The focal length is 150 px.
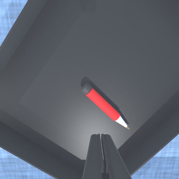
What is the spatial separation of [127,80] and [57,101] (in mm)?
104

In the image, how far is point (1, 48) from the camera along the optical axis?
16.4 centimetres

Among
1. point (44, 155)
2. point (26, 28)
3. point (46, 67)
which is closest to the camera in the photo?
point (26, 28)

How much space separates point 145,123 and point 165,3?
165 mm

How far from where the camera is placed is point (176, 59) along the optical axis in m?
0.208

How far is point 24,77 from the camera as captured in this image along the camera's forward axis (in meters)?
0.214

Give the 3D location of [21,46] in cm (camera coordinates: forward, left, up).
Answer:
(20.1, 8.9, 5.6)

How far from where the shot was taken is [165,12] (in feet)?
0.623

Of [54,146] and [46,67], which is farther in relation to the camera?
[54,146]

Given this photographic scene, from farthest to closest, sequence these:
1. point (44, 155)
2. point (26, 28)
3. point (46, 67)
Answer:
point (44, 155)
point (46, 67)
point (26, 28)

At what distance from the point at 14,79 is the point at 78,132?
12.2 centimetres

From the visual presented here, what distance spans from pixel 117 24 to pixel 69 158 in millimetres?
218

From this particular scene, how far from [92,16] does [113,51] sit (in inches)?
1.98

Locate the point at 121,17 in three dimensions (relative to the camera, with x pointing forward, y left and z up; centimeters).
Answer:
(19.1, -4.0, 8.9)

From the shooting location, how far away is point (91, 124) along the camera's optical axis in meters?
0.238

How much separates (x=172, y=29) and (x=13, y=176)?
34.1 cm

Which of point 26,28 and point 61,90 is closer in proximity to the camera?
point 26,28

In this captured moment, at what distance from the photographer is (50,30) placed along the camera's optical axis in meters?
0.195

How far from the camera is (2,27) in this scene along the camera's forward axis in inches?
7.72

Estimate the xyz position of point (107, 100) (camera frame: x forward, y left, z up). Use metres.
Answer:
(0.225, -0.026, -0.015)

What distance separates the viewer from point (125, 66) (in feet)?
0.690

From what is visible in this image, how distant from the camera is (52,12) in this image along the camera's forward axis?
0.619 feet
